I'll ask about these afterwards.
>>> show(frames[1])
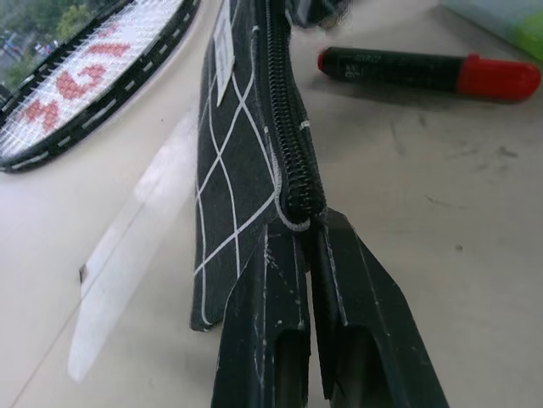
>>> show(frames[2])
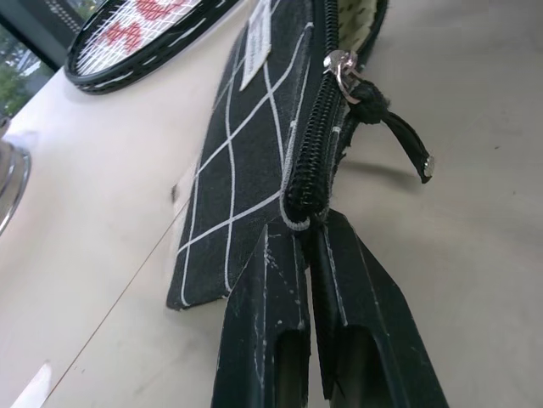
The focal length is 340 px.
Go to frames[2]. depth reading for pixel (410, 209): 0.135 m
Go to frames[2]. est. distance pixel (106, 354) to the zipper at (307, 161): 0.163 m
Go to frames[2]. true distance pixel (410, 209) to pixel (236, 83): 0.120 m
